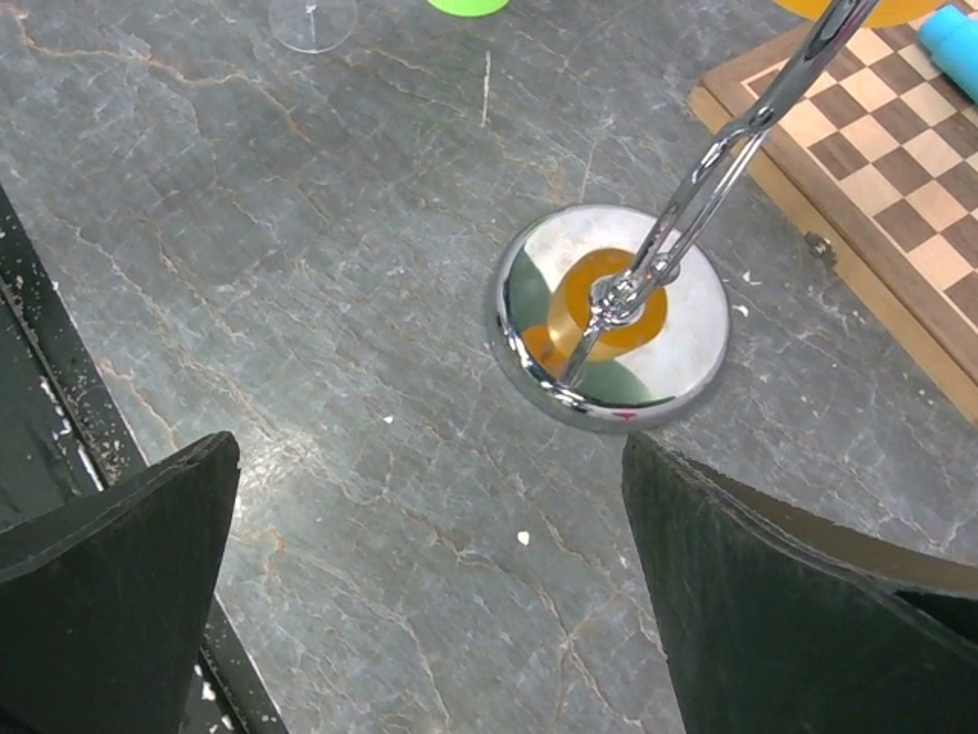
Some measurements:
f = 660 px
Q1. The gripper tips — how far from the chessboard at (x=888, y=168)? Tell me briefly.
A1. Looks like 17.3 inches.

